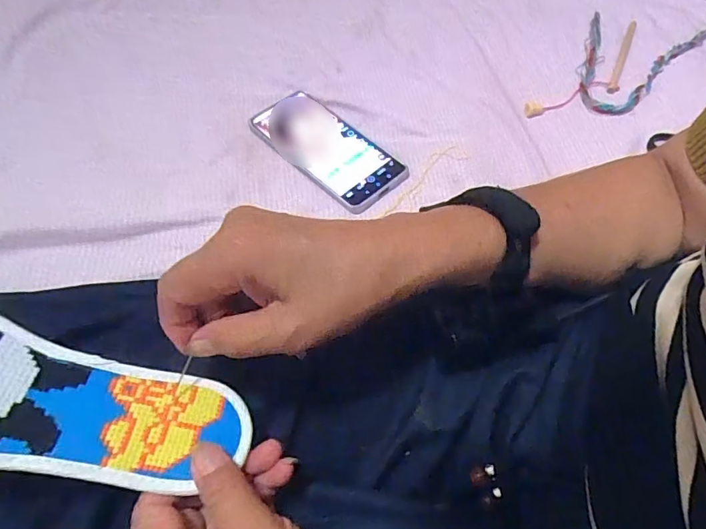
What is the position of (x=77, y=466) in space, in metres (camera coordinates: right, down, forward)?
(-0.120, 0.088, 0.231)

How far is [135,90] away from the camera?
56.2 centimetres

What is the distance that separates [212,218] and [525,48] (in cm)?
44.3

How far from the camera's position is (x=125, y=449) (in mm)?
243

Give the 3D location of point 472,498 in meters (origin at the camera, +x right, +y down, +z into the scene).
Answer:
(0.067, 0.131, 0.277)

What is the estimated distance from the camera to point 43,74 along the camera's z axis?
0.573 metres

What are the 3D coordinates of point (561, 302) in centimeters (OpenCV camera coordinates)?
(13.4, 2.4, 31.1)

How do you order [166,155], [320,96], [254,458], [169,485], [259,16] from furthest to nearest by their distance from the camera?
[259,16]
[320,96]
[166,155]
[254,458]
[169,485]

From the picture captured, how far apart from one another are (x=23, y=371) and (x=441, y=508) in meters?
0.222

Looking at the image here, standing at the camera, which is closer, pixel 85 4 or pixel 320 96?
pixel 320 96

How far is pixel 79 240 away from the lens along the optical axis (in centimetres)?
44.5

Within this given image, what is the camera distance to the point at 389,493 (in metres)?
0.292

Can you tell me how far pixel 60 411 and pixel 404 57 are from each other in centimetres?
52.0

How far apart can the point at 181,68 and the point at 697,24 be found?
0.656 m

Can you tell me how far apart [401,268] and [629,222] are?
14.6cm

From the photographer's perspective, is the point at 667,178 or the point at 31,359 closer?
the point at 31,359

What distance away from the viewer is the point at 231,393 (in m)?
0.275

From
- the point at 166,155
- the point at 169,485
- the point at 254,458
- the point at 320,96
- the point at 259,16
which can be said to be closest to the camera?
the point at 169,485

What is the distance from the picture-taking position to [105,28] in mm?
615

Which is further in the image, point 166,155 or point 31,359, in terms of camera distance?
point 166,155

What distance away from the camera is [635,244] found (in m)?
0.281

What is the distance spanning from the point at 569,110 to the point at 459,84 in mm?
128

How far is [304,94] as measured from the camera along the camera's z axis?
0.559m
